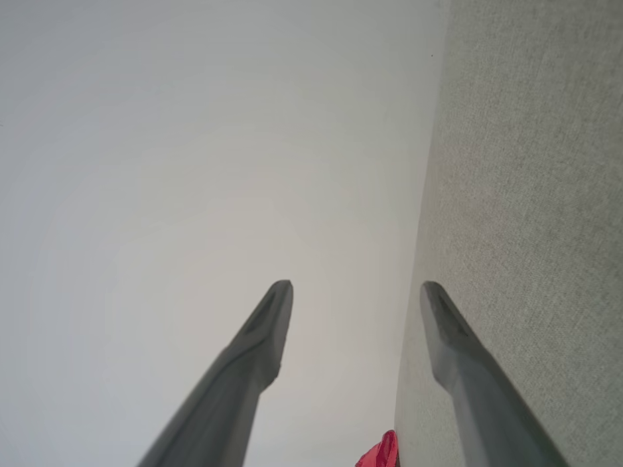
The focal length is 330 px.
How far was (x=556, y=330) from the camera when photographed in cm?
14.2

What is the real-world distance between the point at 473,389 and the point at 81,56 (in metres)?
0.644

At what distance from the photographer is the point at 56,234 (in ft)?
2.057

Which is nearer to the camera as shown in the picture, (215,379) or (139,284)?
(215,379)

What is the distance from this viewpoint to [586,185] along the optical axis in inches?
4.75

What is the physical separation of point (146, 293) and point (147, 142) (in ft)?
0.936

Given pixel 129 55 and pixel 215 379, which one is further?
pixel 129 55

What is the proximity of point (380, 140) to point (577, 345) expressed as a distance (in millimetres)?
463

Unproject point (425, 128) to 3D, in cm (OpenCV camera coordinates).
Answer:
(18.9, -17.4, 52.7)

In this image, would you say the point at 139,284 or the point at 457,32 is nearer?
the point at 457,32

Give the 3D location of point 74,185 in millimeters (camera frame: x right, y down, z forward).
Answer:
(-392, -80, 590)

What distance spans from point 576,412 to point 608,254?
0.247ft

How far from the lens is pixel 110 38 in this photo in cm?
49.6

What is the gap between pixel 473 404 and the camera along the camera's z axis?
6.6 cm

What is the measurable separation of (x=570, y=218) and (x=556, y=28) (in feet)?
0.286

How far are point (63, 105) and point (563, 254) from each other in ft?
2.181

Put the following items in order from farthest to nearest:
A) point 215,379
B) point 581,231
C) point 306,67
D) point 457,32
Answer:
point 306,67 → point 457,32 → point 581,231 → point 215,379

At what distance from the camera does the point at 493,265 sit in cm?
19.5

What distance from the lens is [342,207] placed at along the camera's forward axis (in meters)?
0.600

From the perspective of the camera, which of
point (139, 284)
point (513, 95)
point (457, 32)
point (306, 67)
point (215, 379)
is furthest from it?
point (139, 284)

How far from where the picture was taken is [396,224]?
61.0cm

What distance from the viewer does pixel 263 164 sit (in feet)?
1.885

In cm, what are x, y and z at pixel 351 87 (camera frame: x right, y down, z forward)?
(6.2, -22.8, 51.1)
